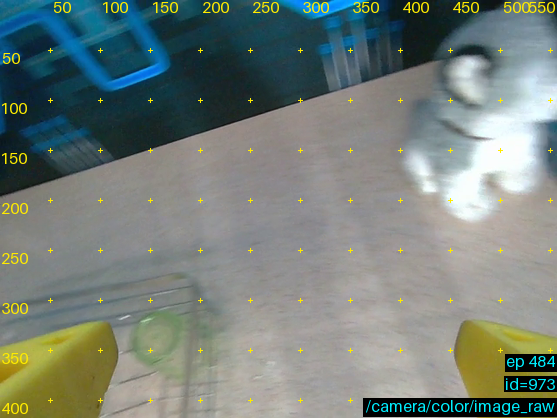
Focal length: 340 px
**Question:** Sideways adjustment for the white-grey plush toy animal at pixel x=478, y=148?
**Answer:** Estimate: 8.0in right.

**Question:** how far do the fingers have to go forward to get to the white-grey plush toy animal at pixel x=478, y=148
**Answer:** Looks like 10.9in.

